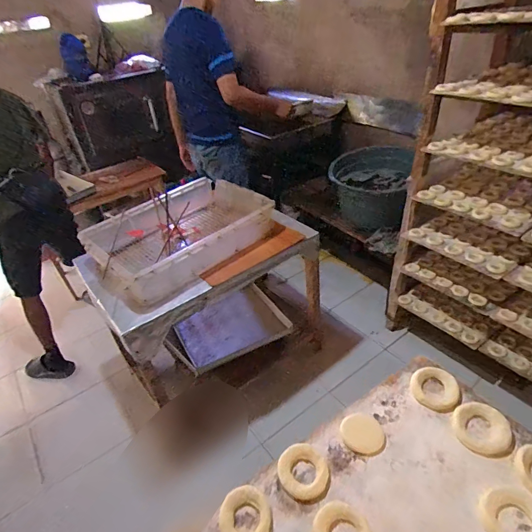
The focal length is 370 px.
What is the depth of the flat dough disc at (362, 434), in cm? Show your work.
Edges: (340, 434), (385, 434)
Actual span ≈ 7.5 cm
Apparent span = 385 - 340 = 45 px
Distance = focal length * actual span / apparent span = 370 * 7.5 / 45 = 61.7 cm
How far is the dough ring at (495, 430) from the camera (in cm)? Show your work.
Edges: (453, 429), (511, 429)
Actual span ≈ 9.5 cm
Apparent span = 511 - 453 = 58 px
Distance = focal length * actual span / apparent span = 370 * 9.5 / 58 = 60.6 cm
